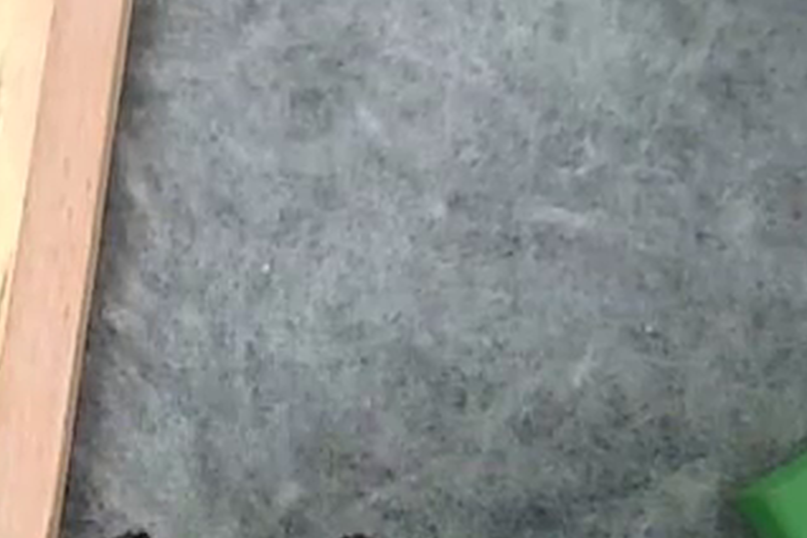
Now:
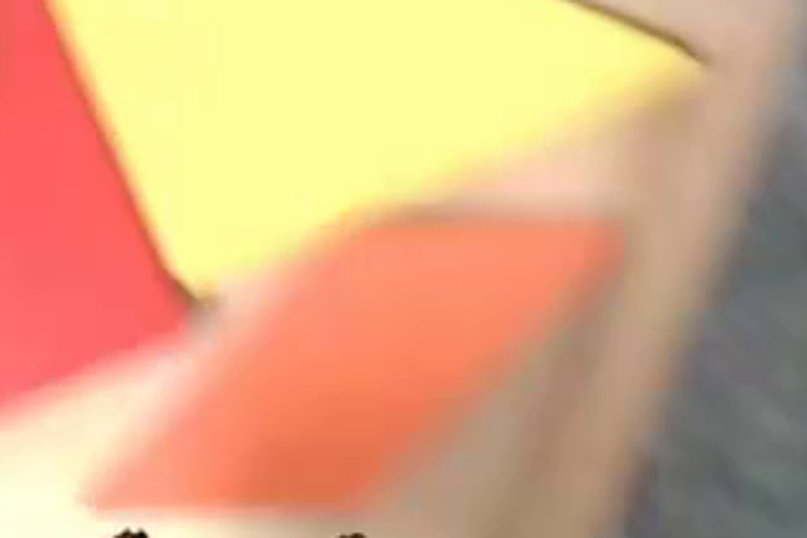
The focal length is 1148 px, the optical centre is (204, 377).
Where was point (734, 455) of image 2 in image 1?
[223, 194]
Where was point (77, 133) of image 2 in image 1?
out of view
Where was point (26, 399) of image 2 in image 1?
out of view
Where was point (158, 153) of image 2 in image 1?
out of view
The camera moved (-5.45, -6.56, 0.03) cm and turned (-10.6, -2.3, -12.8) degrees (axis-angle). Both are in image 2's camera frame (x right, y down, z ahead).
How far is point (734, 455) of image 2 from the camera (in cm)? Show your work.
Same point in image 1: (223, 194)
Lens distortion: small
With the camera's turn undone = (223, 194) rotated by (10.6, 2.3, 12.8) degrees = (338, -17)
Shift in y = -17 - 455 = -472 px
Pixels from centre = -17 - 377 = -394 px
Depth = (focal length * move down - pixels from centre * move ahead) / shift = (1148 * (-6.56) - (-394) * 0.03) / (-472) = (-7530.88 - (-11.82)) / (-472) = -7519.06 / (-472) = 15.9 cm
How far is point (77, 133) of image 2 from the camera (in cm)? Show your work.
Same point in image 1: out of view, so can't triangulate
Depth ~ 14.7 cm
